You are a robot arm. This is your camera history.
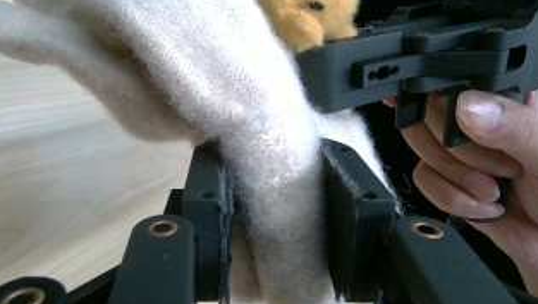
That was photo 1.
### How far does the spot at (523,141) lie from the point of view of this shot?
approximately 15.4 centimeters

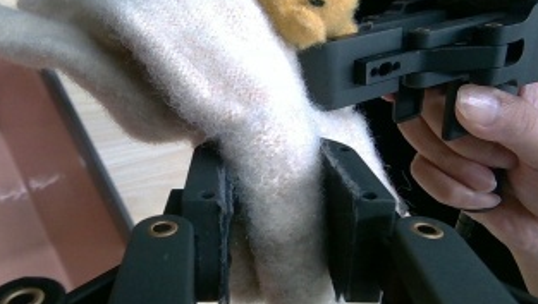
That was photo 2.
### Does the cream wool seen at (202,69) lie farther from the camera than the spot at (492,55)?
no

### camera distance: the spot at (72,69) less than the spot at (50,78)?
yes

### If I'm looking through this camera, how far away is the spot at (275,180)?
approximately 8.8 centimeters

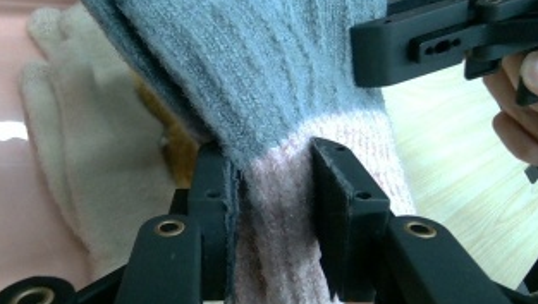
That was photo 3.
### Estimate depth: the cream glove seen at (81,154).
approximately 17.2 centimeters

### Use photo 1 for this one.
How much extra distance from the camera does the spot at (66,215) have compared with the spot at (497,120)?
approximately 7.9 centimeters

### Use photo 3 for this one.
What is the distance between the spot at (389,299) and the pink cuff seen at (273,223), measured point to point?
approximately 3.2 centimeters

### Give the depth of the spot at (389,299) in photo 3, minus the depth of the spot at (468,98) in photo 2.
-7.4 centimeters

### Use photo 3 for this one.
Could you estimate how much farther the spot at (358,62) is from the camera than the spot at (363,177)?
approximately 4.8 centimeters

